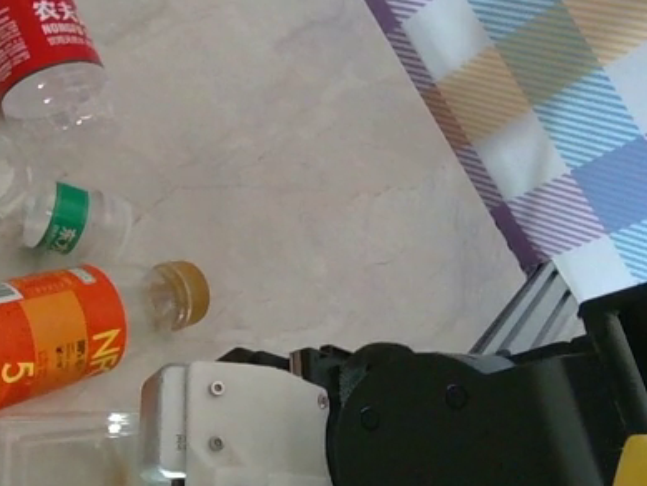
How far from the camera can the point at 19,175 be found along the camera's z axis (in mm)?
316

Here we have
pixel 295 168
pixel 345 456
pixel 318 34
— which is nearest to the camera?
pixel 345 456

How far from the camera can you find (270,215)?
0.510 m

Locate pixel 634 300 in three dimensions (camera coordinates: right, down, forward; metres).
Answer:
(0.104, 0.019, 0.226)

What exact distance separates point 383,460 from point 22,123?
0.312 m

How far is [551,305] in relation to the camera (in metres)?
0.788

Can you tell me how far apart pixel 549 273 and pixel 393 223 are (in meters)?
0.293

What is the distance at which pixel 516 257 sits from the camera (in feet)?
2.785

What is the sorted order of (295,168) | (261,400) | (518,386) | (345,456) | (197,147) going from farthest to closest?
1. (295,168)
2. (197,147)
3. (261,400)
4. (345,456)
5. (518,386)

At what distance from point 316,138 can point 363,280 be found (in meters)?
0.135

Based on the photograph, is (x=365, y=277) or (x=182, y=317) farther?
(x=365, y=277)

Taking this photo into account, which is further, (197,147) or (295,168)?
(295,168)

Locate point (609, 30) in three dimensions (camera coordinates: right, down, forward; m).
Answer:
(0.308, -0.229, 0.715)

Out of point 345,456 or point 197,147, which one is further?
point 197,147

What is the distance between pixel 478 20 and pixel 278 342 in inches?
20.10

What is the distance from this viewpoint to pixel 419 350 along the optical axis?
57.8 cm

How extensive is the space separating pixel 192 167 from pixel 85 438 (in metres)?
0.207

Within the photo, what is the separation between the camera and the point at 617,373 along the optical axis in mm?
213

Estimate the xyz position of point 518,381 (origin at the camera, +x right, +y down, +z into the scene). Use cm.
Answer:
(5.0, 3.6, 17.2)

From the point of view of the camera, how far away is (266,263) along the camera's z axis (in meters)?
0.488

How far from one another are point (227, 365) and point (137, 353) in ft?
0.508

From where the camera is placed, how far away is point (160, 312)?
38.6 cm

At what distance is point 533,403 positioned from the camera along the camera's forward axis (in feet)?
0.556
